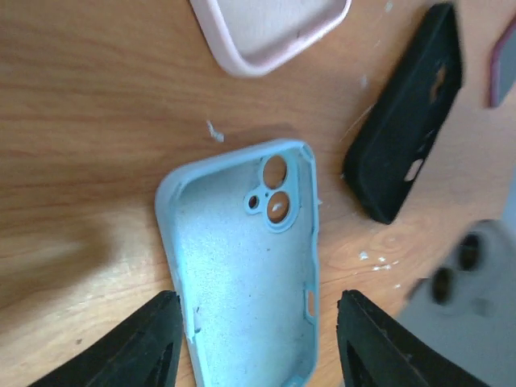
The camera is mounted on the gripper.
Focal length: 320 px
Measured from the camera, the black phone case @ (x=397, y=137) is 8.4 inches away.
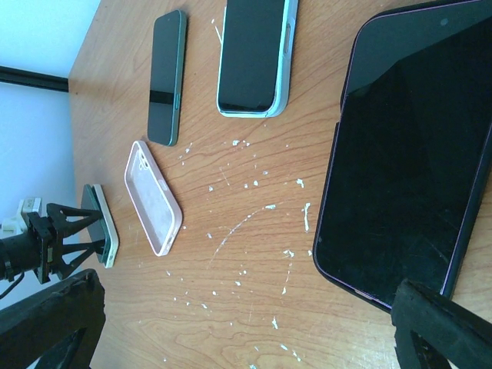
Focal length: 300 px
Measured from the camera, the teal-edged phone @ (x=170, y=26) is 13.0 inches away.
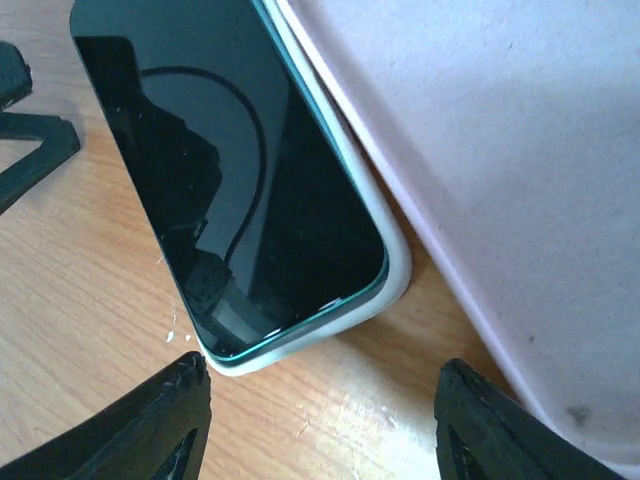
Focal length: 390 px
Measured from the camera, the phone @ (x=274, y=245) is 4.5 inches away.
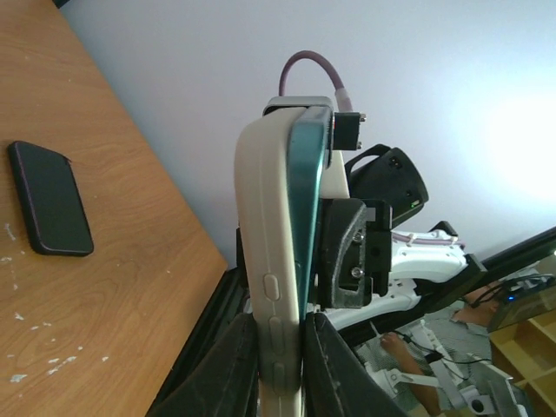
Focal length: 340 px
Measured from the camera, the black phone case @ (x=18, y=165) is 15.1 inches away.
